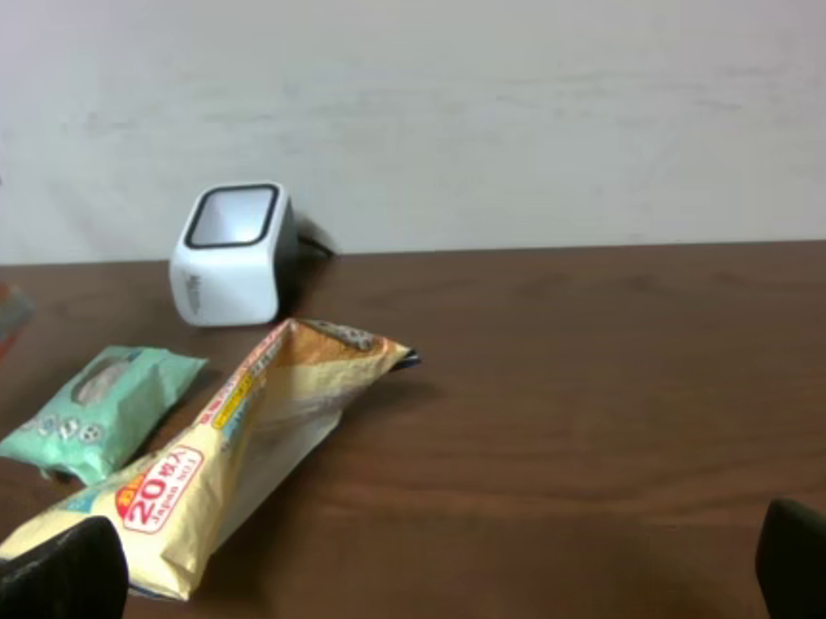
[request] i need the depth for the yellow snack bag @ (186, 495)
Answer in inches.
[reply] 9.8 inches
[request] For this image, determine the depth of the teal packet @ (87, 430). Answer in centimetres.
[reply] 35.9 centimetres
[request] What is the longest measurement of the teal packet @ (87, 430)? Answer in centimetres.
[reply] 10.2 centimetres
